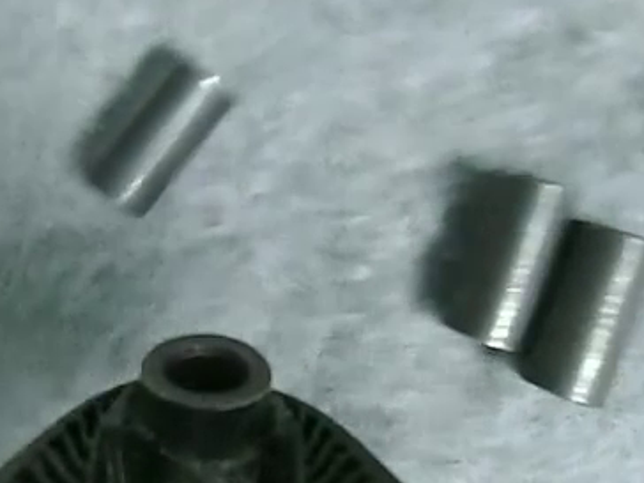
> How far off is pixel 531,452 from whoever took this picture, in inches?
Roughly 6.8 in.
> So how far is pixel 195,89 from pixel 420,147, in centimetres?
Estimated: 5.0 cm.
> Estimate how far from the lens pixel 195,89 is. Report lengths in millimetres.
164 mm.
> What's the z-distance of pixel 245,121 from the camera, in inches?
7.0 in or so.
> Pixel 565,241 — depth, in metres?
Somewhere near 0.163 m.
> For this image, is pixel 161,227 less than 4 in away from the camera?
no
